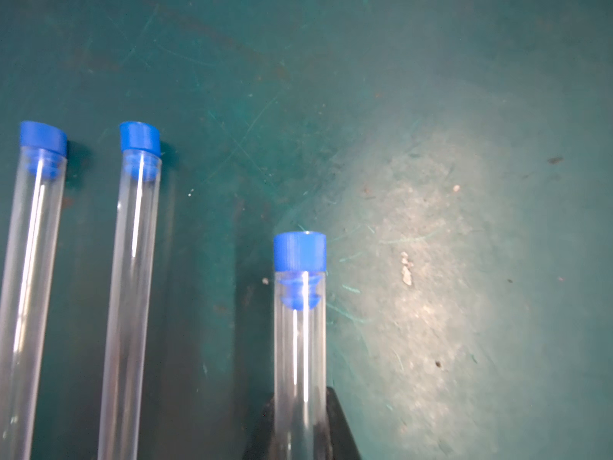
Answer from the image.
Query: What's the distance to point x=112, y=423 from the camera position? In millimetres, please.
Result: 91 mm.
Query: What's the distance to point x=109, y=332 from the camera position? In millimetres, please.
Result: 97 mm.
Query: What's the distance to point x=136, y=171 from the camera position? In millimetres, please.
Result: 108 mm.
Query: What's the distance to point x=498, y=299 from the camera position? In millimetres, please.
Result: 110 mm.
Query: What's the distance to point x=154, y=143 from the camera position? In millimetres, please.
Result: 110 mm.
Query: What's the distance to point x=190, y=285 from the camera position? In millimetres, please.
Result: 109 mm.
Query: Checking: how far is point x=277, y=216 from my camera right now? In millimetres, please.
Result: 114 mm.
